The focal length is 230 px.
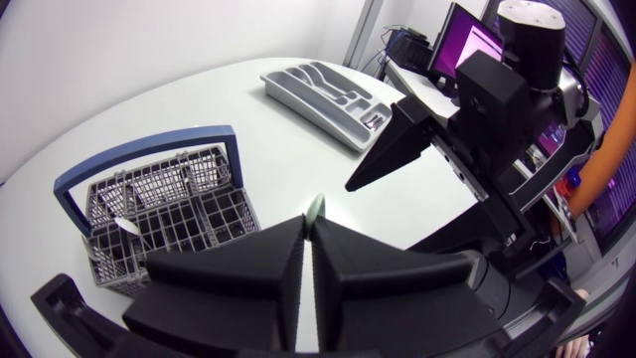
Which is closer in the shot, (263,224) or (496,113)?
(496,113)

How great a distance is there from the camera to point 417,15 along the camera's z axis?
1639 millimetres

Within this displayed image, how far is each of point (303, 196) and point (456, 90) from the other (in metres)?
1.407

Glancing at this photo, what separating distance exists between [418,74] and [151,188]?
151.2 centimetres

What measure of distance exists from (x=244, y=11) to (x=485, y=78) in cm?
79.9

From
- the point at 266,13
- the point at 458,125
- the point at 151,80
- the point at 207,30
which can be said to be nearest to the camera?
the point at 458,125

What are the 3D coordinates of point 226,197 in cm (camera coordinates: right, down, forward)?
(-9.9, 4.2, 25.7)

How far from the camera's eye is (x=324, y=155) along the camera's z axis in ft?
1.716

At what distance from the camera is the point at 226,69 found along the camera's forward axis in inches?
28.09

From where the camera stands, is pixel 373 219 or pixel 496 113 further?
pixel 373 219

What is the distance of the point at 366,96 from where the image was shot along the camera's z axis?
0.734 metres

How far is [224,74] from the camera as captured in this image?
687 millimetres

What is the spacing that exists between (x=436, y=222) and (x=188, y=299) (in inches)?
21.74

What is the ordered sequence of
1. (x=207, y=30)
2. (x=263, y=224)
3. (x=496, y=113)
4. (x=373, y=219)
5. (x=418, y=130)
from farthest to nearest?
(x=207, y=30), (x=373, y=219), (x=263, y=224), (x=418, y=130), (x=496, y=113)

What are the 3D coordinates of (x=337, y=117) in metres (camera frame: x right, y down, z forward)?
(0.080, -0.124, 0.619)

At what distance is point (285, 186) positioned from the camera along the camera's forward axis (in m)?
0.437

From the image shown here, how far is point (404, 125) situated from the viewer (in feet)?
0.532

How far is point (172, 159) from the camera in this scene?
270 millimetres

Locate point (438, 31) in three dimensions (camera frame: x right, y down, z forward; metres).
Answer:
(1.218, -1.226, 1.593)

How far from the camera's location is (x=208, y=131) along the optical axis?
19.4 cm

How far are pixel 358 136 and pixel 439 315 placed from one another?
590 mm

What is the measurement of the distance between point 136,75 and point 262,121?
430 millimetres

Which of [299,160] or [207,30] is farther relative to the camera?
[207,30]
